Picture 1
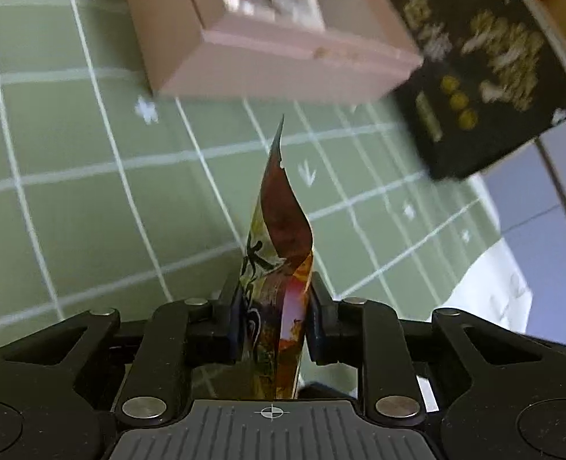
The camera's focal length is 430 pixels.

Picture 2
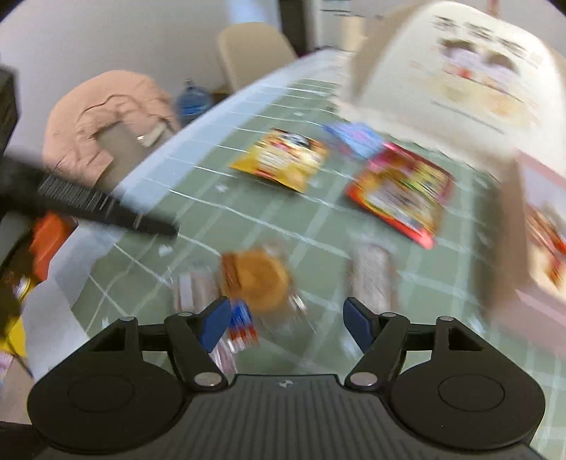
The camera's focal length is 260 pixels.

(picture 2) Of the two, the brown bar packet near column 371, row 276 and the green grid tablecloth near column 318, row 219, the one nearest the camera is the brown bar packet.
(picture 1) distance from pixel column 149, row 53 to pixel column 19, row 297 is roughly 0.14 m
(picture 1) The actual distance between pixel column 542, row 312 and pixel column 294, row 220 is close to 1.22 m.
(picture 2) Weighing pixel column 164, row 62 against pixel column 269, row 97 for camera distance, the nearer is pixel column 269, row 97.
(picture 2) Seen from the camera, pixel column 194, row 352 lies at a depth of 0.07 m.
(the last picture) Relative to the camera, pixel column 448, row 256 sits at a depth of 0.21 m.
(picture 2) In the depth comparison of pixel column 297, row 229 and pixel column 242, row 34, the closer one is pixel column 297, row 229.
